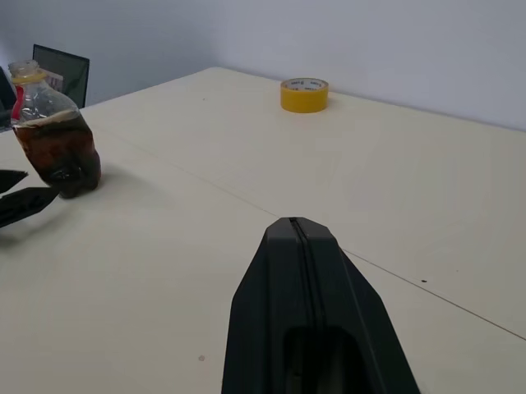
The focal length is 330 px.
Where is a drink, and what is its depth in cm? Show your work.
Pixel: (55, 152)
Opposite edges: (20, 143), (79, 113)
Size in the image = sqrt((79 - 20)^2 + (143 - 113)^2) = 66 px
Physical size: about 6.6 cm
Depth = focal length * physical size / size in the image = 330 * 6.6 / 66 = 33.0 cm
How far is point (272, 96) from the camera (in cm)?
62.5
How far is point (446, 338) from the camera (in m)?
0.22
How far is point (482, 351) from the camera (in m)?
0.21
